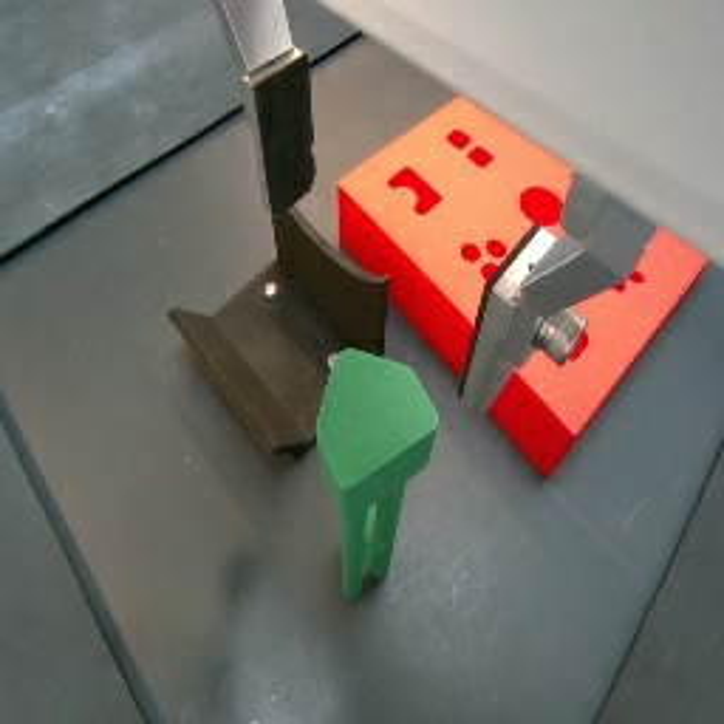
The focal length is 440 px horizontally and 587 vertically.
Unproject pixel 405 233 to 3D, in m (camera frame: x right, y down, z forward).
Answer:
(0.040, -0.073, 0.335)

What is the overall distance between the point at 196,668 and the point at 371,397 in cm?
18.4

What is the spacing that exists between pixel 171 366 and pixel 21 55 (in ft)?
0.86

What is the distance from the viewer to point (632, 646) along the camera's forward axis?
255 millimetres

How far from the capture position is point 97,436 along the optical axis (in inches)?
12.40

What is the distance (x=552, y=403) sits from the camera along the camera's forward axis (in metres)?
0.27

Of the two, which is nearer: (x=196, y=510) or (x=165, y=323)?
(x=196, y=510)

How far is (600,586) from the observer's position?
273 mm

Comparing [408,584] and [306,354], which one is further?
[306,354]

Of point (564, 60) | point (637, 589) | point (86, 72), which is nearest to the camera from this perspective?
point (564, 60)

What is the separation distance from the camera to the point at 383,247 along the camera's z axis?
34.6 centimetres

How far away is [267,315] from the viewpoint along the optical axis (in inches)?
13.98

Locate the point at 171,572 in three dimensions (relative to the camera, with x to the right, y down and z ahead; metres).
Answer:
(-0.115, 0.099, 0.276)

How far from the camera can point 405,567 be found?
0.28 meters

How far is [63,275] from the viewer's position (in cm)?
38.1

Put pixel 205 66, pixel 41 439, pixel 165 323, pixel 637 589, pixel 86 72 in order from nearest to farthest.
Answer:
pixel 637 589, pixel 41 439, pixel 165 323, pixel 86 72, pixel 205 66

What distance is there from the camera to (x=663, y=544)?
28.5cm

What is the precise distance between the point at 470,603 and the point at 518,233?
204 millimetres

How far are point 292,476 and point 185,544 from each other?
2.98 inches

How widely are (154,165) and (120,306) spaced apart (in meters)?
0.14

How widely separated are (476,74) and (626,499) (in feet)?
0.96

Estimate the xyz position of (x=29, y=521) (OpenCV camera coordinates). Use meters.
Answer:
(-0.201, 0.074, 0.271)

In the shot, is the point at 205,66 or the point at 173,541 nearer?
the point at 173,541
